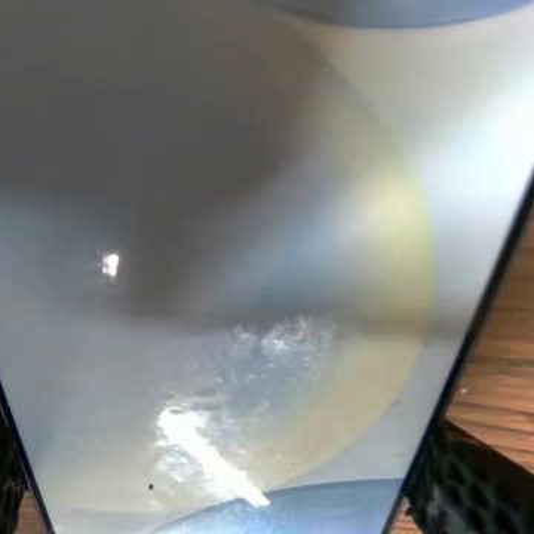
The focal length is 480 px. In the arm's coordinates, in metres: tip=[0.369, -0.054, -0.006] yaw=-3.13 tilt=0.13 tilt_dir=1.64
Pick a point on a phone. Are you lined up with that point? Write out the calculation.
Phone: pixel (226, 267)
Where the gripper would land: (221, 438)
Offset right in the picture ≈ 0.001 m
Offset up in the picture ≈ 0.044 m
Picture right, in the arm's axes = (cos(yaw), sin(yaw)) = (cos(-3.13), sin(-3.13)) = (-1.000, -0.012)
Picture up, in the arm's axes = (-sin(yaw), cos(yaw)) = (0.012, -1.000)
Move = offset right × picture right + offset up × picture up = 0.001 × (-1.000, -0.012) + 0.044 × (0.012, -1.000) = (0.000, -0.044) m
Goal = tip + move = (0.369, -0.054) + (0.000, -0.044) = (0.369, -0.098) m
Distance to move = √(0.000² + (-0.044)²) = 0.044 m
Lined up (within 0.02 m)? 0.044 ≥ 0.02, so no
